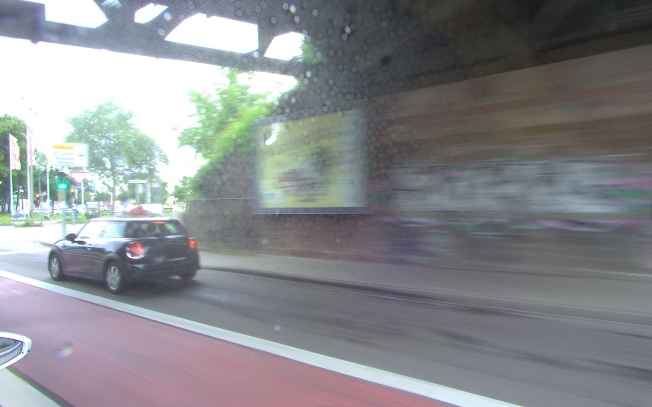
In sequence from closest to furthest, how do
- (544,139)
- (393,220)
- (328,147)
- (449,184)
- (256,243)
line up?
(544,139), (449,184), (393,220), (328,147), (256,243)

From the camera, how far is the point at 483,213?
7.35 metres

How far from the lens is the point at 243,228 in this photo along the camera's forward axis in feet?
36.5

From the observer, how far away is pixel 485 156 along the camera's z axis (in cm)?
730

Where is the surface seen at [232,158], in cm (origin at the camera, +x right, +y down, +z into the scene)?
(-323, -170, 1141)

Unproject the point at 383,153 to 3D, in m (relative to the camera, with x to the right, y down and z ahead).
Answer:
(1.45, -1.39, 8.52)

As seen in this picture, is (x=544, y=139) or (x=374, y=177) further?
(x=374, y=177)

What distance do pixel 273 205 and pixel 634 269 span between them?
837cm

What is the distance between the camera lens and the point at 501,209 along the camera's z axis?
715 cm

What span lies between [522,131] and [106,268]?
8702 mm

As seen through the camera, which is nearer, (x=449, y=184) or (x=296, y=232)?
(x=449, y=184)

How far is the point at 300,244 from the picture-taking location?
9.84 m

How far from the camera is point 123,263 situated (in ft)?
20.7

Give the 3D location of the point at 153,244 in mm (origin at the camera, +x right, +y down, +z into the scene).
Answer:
(-3197, 612, 6174)

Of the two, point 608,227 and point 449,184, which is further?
point 449,184

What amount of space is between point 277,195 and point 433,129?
4771 millimetres

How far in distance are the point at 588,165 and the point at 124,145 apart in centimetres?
4054

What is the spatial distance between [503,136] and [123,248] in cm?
781

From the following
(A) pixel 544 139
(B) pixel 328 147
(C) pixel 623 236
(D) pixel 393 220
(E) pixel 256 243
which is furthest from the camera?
(E) pixel 256 243

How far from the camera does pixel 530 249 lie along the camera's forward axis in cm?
680

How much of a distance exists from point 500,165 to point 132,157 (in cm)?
3923

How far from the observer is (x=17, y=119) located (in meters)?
60.6

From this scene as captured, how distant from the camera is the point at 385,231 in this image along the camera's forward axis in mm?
8443
